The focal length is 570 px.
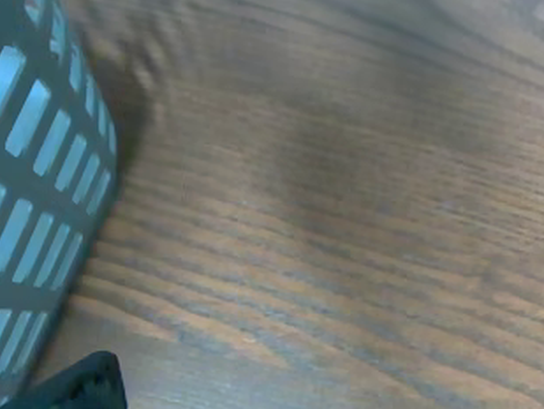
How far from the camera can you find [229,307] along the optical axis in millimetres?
314

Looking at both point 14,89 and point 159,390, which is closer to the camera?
point 14,89

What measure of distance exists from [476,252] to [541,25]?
160 mm

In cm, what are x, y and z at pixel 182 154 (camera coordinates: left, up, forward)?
(5.0, 2.9, 33.7)

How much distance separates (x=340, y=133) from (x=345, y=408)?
0.15m

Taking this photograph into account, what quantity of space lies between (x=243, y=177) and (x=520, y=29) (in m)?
0.20

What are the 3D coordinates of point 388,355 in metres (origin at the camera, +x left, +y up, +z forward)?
(-0.063, -0.080, 0.303)

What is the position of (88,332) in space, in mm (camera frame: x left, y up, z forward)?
(93, -66, 315)

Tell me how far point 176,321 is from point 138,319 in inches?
0.79

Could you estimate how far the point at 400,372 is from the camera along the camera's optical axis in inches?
11.83

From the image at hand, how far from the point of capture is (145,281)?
32.0cm

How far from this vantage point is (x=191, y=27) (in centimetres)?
35.8

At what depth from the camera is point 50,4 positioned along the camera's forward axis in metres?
0.19

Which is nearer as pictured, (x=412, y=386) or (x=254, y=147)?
(x=412, y=386)

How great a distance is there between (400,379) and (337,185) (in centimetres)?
11.1

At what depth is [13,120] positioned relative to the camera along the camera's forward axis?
0.18 meters

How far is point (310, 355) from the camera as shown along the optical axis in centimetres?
30.6

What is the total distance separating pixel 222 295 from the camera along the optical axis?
31.6 centimetres

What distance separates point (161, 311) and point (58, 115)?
13.6 cm

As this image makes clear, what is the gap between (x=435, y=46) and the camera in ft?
1.14

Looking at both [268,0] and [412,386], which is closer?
[412,386]

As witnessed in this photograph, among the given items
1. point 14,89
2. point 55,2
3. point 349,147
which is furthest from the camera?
point 349,147

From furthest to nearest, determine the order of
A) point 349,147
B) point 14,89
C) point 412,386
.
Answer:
point 349,147 → point 412,386 → point 14,89
